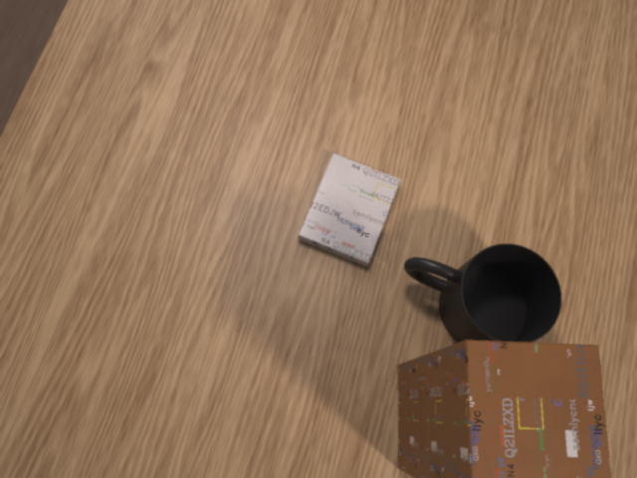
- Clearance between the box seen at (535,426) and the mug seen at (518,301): 0.5 inches
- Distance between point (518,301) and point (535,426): 8.2 inches
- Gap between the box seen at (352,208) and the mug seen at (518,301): 1.2 inches
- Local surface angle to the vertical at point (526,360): 90 deg
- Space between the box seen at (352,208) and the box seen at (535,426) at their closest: 3.2 inches
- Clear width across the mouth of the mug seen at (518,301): 2.8 inches
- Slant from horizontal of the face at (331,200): 0 deg
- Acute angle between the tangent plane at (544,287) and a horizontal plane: 90 deg
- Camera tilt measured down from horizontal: 74 deg
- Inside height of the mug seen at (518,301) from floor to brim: 2.4 inches
